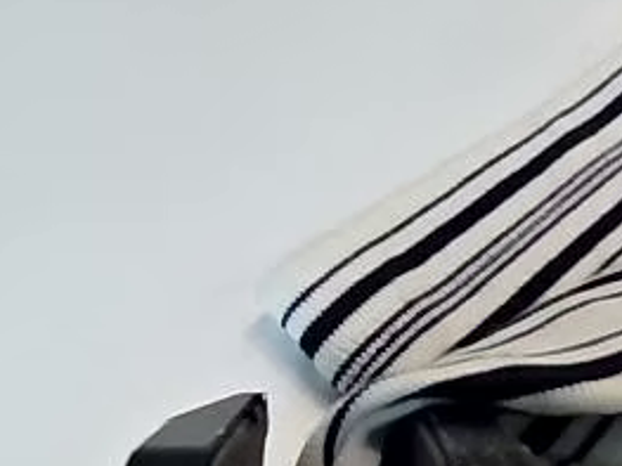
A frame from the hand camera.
depth check: point <268, 384> vs point <308, 230>, which is farther point <308, 230>
the camera and point <365, 464> more than 20 cm apart? no
How far away does point <159, 370> sit from the point where this was shot? Report lengths in centimeters. 11.6
how far is it point <365, 464> to point <462, 223>
Report lengths in centimeters. 6.0
Determine whether point <462, 223> is positioned at a distance of less than 18 cm from the camera. yes
Quick one: depth of point <150, 249>? Report lengths in centimeters. 13.3
